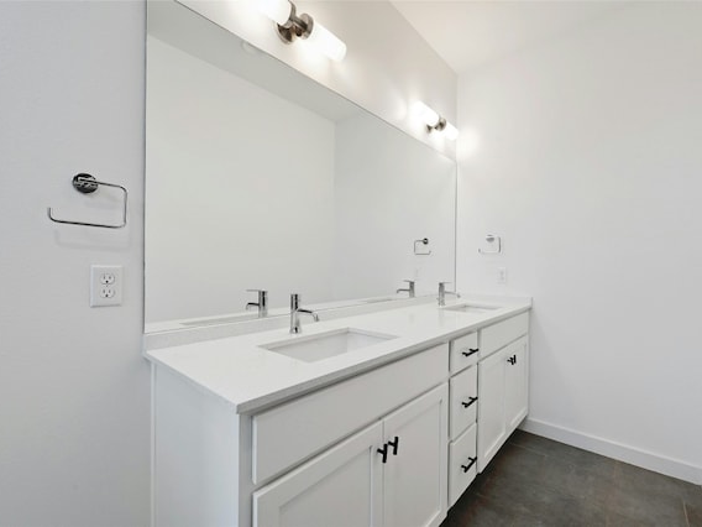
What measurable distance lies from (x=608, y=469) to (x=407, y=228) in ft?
5.74

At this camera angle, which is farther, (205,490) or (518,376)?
(518,376)

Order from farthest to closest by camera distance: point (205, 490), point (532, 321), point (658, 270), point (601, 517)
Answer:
point (532, 321), point (658, 270), point (601, 517), point (205, 490)

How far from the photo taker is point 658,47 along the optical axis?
1821 millimetres

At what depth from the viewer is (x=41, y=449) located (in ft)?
2.95

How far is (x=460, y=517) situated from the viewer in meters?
1.50

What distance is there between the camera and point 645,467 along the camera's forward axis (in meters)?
1.84

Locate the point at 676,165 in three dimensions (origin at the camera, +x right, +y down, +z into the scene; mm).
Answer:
(1707, -514, 1760)

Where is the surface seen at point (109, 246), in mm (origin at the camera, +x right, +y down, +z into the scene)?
(-660, -46, 998)

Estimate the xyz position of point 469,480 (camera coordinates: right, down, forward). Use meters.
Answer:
(0.53, 0.96, 1.53)

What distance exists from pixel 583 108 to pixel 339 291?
1851 mm

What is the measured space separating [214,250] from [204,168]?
0.28 metres

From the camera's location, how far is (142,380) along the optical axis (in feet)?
3.48

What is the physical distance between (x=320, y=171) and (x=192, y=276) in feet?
2.56

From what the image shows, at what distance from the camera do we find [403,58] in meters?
2.12

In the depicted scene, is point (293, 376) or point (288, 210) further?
point (288, 210)

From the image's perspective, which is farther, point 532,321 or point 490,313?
point 532,321

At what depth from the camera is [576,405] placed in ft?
6.82

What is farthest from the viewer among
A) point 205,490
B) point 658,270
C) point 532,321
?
point 532,321

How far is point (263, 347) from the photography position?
3.76 feet

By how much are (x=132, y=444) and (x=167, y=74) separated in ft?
3.65

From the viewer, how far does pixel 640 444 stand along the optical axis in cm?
187

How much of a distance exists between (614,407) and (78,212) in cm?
262
